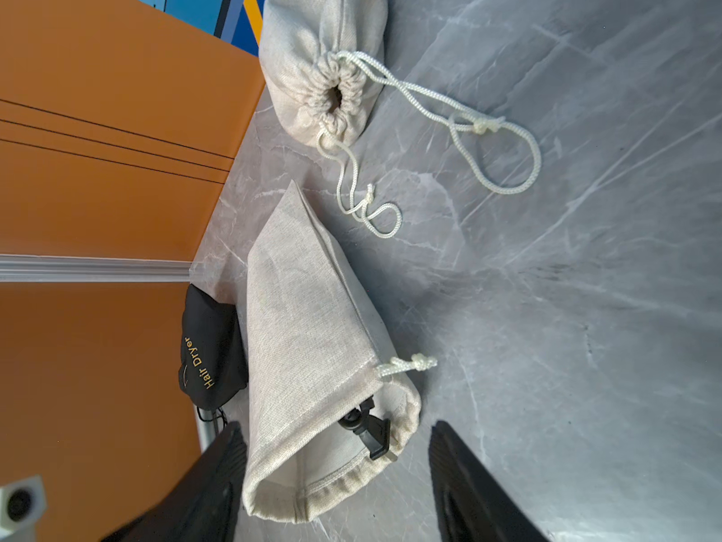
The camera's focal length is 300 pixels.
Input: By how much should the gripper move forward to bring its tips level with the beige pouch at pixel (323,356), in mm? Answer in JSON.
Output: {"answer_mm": 98}
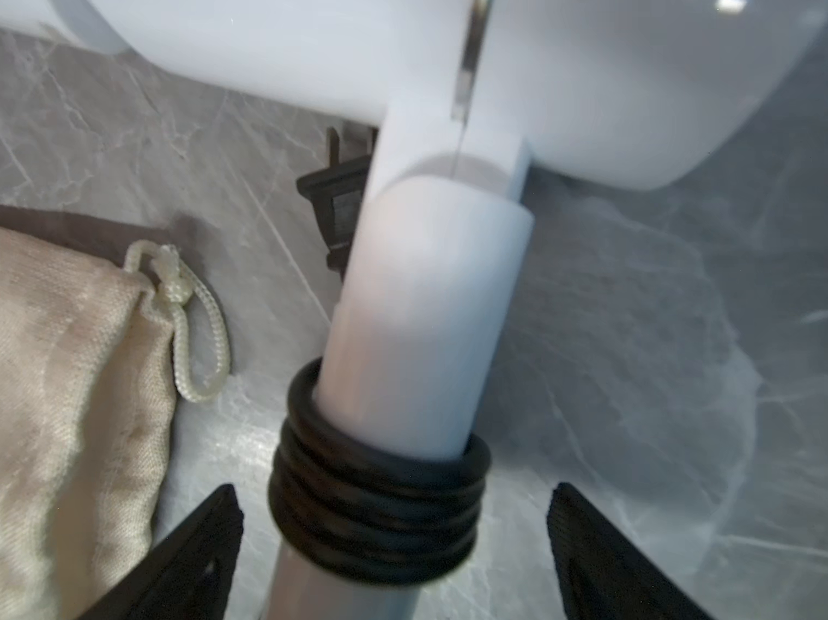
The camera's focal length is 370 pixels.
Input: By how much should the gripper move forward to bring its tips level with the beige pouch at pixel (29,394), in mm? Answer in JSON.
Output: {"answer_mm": 20}
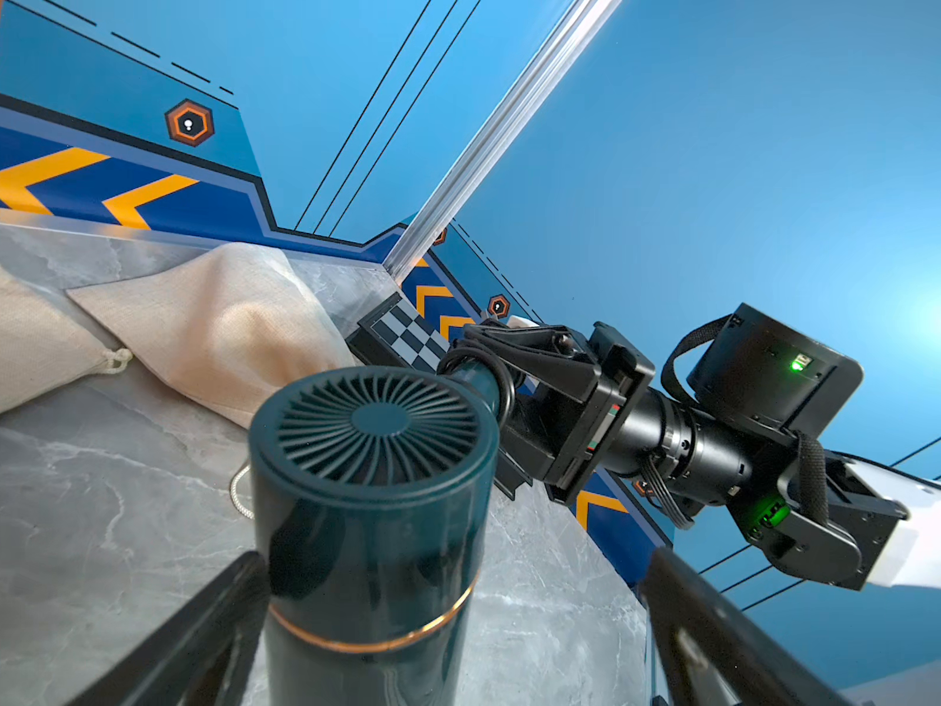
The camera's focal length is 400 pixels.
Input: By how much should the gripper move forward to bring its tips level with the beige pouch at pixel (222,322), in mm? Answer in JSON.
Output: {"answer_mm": 232}
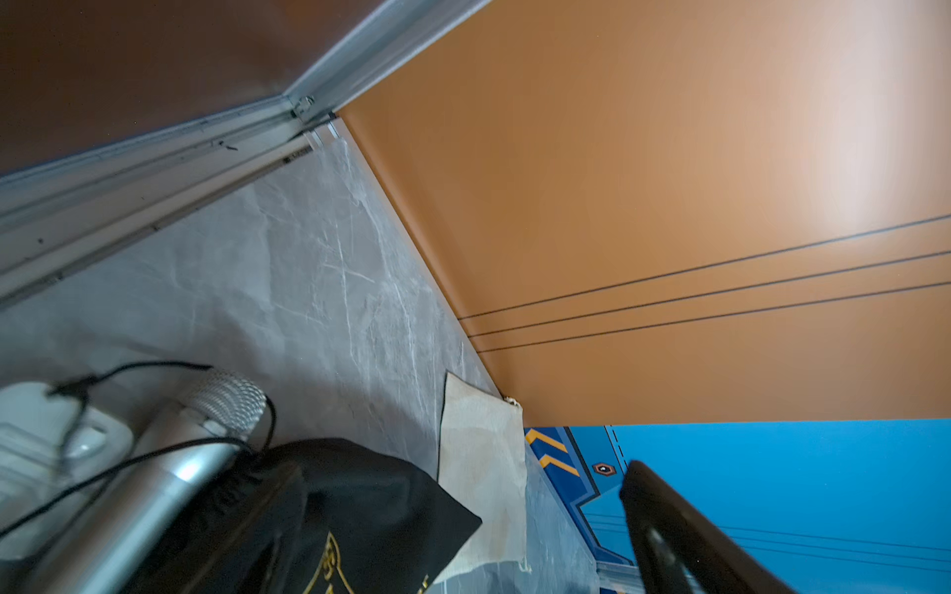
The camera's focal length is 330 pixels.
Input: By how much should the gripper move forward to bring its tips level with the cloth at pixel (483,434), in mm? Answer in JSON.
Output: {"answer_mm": 293}
